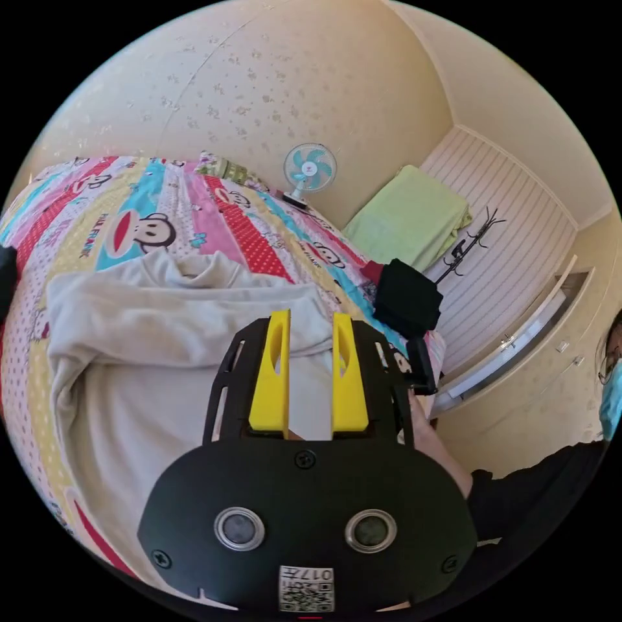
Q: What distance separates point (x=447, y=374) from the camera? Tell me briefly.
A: Its depth is about 2.168 m.
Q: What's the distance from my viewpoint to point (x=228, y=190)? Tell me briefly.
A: Around 0.772 m.
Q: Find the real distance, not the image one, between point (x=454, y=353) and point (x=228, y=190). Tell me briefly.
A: That's roughly 3.027 m.
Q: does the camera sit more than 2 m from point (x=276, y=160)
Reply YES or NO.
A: NO.
